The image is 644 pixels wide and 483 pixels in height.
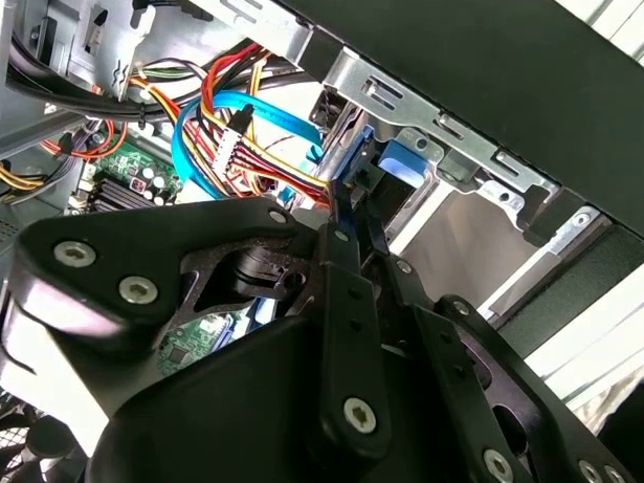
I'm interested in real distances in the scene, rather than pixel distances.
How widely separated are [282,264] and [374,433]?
0.056 m

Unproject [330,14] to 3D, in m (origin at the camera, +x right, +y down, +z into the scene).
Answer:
(0.002, -0.060, 0.109)

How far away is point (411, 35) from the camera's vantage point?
11.0cm

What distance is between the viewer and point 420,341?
92 millimetres

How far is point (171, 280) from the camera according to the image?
7.5 centimetres

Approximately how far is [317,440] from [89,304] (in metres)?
0.041

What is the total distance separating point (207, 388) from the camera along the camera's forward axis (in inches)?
2.58

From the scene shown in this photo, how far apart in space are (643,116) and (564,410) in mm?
84

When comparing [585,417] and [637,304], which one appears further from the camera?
[585,417]

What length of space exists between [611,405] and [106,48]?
0.825 metres

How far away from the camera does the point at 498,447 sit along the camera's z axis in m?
0.071

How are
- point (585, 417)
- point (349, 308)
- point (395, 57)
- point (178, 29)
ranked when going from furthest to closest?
1. point (585, 417)
2. point (178, 29)
3. point (395, 57)
4. point (349, 308)

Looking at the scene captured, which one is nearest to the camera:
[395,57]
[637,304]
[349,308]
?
[349,308]

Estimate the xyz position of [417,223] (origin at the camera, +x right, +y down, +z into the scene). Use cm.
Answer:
(3.7, -0.7, 15.9)

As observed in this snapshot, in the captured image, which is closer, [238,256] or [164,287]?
[164,287]

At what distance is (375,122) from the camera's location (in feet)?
0.479

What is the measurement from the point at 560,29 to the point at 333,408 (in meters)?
0.109

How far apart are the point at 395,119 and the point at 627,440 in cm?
79.1

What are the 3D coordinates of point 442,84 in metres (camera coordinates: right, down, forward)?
(0.034, -0.044, 0.115)

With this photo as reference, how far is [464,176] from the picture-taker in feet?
0.494

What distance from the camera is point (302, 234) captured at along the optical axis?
11.9cm

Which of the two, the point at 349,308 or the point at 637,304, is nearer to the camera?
the point at 349,308

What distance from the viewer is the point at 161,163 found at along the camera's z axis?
310 mm
